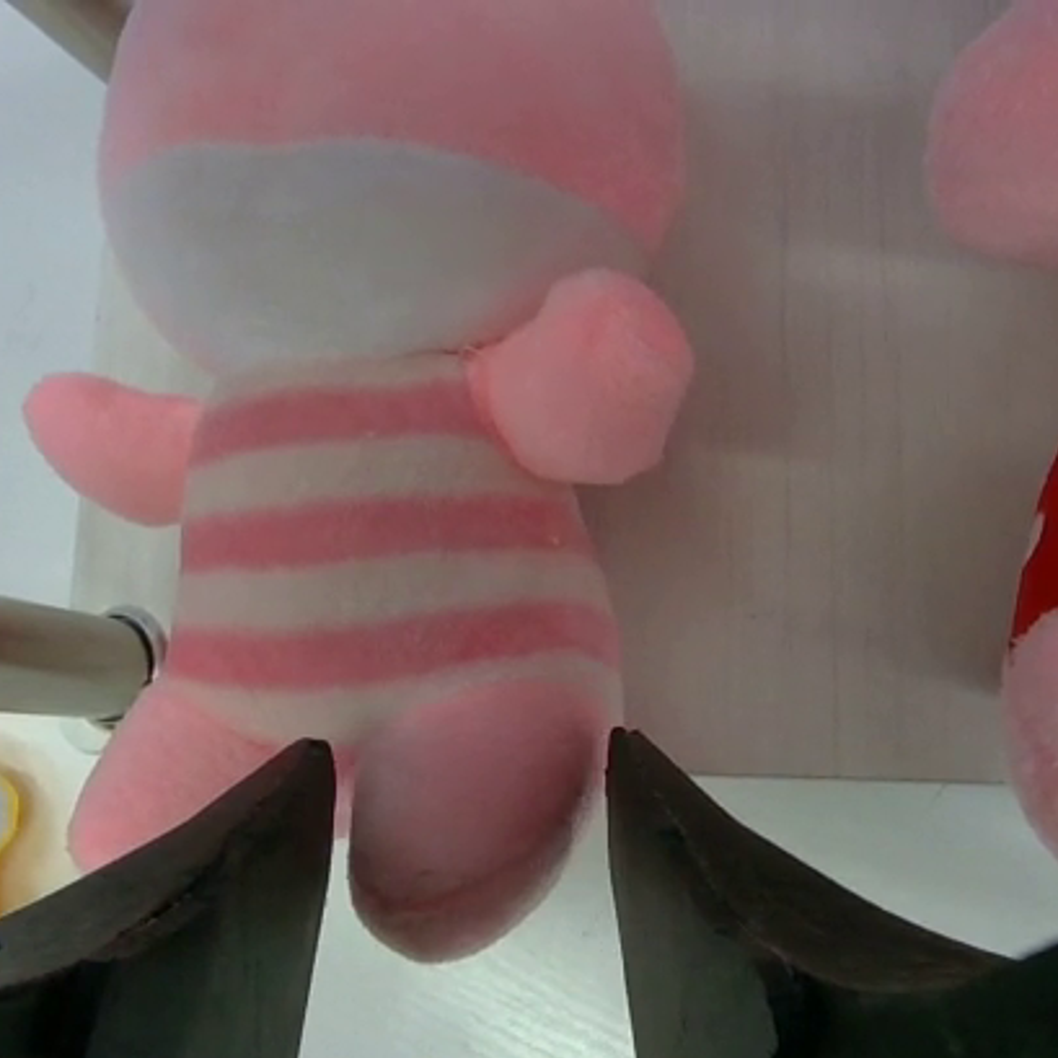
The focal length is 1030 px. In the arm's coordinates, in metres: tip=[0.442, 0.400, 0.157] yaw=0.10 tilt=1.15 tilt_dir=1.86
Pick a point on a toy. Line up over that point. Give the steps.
Toy: at (386, 208)
Going straight down, the gripper lands at: (468, 760)
Gap right in the image ≈ 0.001 m
Gap up in the image ≈ 0.073 m
Image right, in the arm's axes = (cos(yaw), sin(yaw)) = (cos(0.10), sin(0.10)) = (0.995, 0.100)
Image up, in the arm's axes = (-sin(yaw), cos(yaw)) = (-0.100, 0.995)
Move = gap right · image right + gap up · image up = 0.001 · (0.995, 0.100) + 0.073 · (-0.100, 0.995) = (-0.006, 0.073) m
New position = tip + move = (0.442, 0.400) + (-0.006, 0.073) = (0.436, 0.473) m
Distance to move = √((-0.006)² + 0.073²) = 0.073 m
Already lined up (within 0.02 m)? 0.073 ≥ 0.02, so no
